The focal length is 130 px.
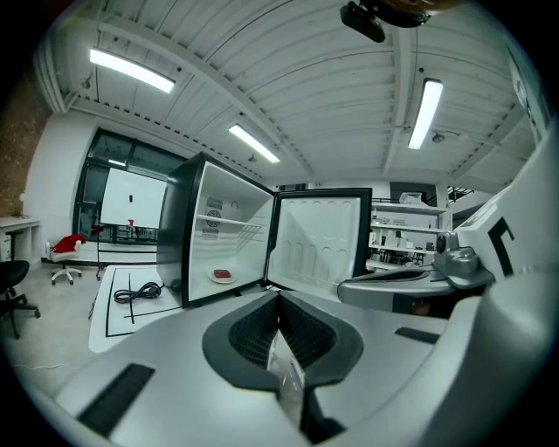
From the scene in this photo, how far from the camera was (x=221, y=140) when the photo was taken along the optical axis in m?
2.551

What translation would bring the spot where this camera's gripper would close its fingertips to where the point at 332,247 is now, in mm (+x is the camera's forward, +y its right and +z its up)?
(366, 193, -41)

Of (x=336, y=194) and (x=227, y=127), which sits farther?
(x=227, y=127)

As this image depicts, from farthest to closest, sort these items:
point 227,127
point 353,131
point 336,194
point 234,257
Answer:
point 227,127 > point 353,131 > point 234,257 > point 336,194

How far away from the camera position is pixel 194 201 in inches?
12.62

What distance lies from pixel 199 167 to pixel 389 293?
450mm

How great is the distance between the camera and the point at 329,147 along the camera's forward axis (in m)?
2.449

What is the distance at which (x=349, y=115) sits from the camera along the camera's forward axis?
153.3 cm

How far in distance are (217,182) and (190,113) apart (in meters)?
2.490

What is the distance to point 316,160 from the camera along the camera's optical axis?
9.868ft

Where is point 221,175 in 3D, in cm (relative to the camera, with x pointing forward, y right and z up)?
(42.2, -20.0, 16.3)

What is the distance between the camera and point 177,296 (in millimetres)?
313

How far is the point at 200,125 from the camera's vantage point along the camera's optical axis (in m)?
1.998

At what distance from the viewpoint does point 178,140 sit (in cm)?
225.8

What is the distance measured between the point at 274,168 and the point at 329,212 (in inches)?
138.40

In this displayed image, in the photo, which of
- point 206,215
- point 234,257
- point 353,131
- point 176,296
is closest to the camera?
point 176,296

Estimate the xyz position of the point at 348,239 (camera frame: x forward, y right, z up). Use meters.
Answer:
(0.444, 0.252, -0.061)

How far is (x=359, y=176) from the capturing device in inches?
128.33

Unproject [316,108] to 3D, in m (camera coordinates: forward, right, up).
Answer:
(1.555, 0.554, 1.693)

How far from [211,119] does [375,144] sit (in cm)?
307.8

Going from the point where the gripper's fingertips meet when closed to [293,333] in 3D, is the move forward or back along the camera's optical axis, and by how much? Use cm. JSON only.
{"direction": "back", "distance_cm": 3.0}

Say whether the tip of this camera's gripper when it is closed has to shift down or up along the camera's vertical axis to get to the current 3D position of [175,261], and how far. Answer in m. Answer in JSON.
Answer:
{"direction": "down", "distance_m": 0.061}

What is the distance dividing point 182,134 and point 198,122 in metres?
0.685

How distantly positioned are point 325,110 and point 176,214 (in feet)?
7.464

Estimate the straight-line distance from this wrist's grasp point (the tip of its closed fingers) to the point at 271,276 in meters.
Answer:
0.491

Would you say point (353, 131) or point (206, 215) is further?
point (353, 131)

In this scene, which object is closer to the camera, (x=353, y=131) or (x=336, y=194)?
(x=336, y=194)
